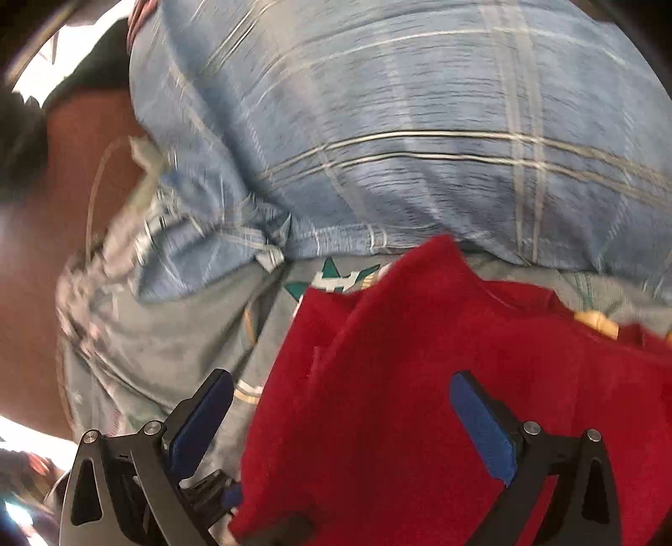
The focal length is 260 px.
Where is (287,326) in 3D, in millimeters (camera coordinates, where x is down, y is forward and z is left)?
(36, 294, 55)

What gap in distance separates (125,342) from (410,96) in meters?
0.423

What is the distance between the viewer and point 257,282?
0.336 m

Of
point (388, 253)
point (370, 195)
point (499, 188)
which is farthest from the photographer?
point (388, 253)

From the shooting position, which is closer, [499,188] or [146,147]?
[499,188]

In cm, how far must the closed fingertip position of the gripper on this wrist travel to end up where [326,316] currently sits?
4.0

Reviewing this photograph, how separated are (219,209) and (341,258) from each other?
17.6 cm

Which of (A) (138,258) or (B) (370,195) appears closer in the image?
(B) (370,195)

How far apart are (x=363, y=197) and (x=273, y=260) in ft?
0.518

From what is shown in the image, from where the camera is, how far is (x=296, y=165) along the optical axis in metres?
0.249

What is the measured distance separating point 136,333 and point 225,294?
0.482 ft

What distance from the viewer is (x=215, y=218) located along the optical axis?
1.017 feet

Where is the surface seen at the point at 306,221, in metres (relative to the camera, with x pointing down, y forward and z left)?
(-0.091, 0.310, 0.036)

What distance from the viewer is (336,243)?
31.1cm

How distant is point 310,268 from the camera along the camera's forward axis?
34.0 centimetres

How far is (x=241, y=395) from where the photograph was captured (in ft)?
0.816

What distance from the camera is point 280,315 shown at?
0.998ft

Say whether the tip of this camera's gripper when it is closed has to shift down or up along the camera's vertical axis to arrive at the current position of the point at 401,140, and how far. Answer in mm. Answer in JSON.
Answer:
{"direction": "up", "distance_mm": 161}

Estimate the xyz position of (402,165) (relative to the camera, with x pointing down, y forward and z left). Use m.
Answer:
(-0.107, 0.191, -0.056)

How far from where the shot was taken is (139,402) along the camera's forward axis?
0.738 feet

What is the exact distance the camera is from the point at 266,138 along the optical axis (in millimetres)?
242

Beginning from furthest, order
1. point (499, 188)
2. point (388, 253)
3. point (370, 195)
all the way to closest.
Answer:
point (388, 253), point (370, 195), point (499, 188)

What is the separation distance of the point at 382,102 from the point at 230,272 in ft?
0.902

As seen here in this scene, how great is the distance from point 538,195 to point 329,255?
0.250m

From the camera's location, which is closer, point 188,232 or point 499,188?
point 499,188

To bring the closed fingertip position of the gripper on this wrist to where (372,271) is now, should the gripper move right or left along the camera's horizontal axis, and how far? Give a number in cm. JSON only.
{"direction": "right", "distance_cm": 3.9}

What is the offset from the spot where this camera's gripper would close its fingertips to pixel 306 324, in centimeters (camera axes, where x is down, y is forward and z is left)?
(-1.8, 3.2, 1.9)
